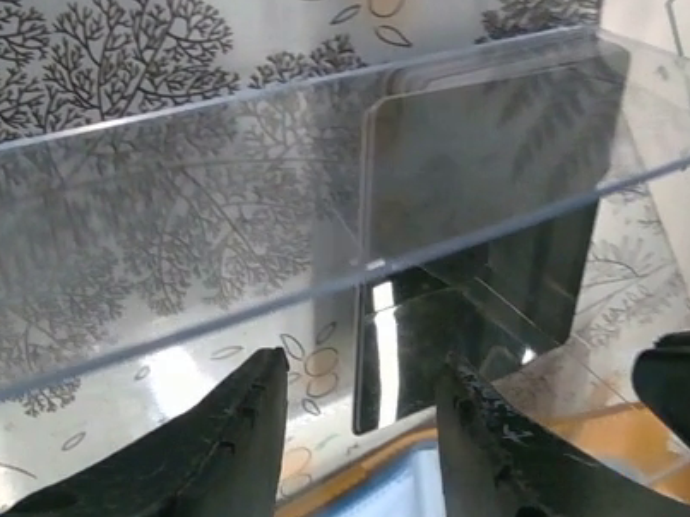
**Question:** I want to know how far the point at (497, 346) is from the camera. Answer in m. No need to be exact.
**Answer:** The point at (497, 346) sits about 0.21 metres away.

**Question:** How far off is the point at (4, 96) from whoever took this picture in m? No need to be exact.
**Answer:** Somewhere near 0.12 metres.

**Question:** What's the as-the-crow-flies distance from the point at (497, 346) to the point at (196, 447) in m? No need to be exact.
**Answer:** My estimate is 0.14 metres.

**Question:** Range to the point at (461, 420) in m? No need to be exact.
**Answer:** 0.11 metres, roughly.

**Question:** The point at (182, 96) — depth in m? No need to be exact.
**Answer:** Somewhere near 0.14 metres.

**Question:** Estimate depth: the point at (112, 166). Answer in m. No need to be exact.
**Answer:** I'd say 0.14 metres.

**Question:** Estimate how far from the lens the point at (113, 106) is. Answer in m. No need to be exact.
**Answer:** Roughly 0.13 metres.

